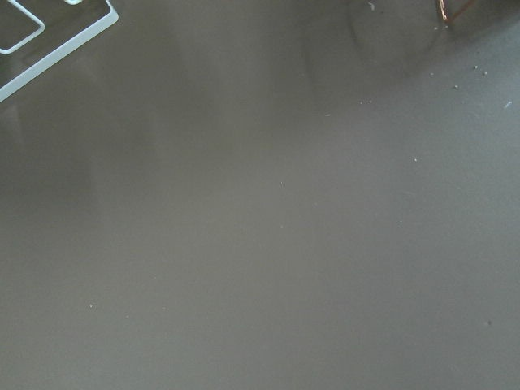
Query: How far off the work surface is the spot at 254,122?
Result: 0 millimeters
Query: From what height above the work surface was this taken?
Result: 335 millimeters
